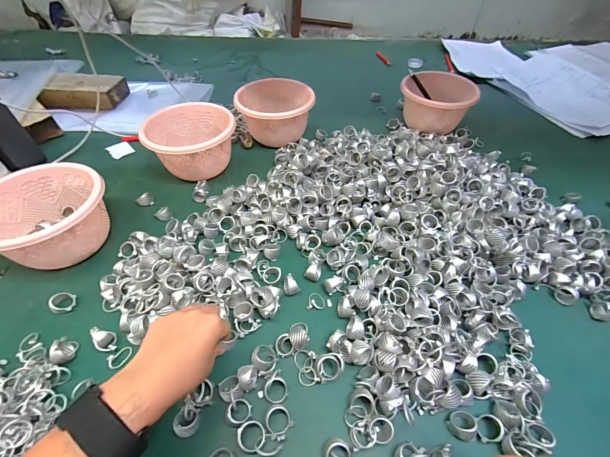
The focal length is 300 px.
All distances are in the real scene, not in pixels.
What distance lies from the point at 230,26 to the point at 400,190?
1580 mm

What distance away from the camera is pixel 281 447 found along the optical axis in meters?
0.28

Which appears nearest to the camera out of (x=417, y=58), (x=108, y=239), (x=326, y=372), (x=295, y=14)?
(x=326, y=372)

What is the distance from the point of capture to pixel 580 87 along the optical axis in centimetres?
75.9

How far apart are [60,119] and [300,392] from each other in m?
0.74

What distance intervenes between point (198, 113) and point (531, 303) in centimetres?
61.5

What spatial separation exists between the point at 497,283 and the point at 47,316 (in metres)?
0.57

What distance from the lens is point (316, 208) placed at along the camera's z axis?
46.3 centimetres

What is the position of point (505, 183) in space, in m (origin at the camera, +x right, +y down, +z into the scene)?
(0.308, -0.068, 0.451)

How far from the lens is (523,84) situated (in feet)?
2.54

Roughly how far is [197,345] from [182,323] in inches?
0.98

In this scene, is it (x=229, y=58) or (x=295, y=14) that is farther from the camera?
(x=295, y=14)

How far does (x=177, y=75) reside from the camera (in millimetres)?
826

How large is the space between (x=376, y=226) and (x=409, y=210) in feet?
0.17

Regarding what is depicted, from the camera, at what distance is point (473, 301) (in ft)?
1.16

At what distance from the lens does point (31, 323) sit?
36.9cm

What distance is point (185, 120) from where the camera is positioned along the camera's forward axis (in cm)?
55.9

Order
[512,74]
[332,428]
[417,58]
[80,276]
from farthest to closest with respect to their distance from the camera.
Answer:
[417,58]
[512,74]
[80,276]
[332,428]

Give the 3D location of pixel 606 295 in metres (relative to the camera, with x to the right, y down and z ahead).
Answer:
(0.381, 0.085, 0.367)

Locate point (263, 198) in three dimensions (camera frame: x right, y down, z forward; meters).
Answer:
(-0.063, -0.046, 0.470)

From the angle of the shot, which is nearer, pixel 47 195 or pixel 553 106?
pixel 47 195

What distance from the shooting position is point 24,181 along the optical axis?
430 millimetres
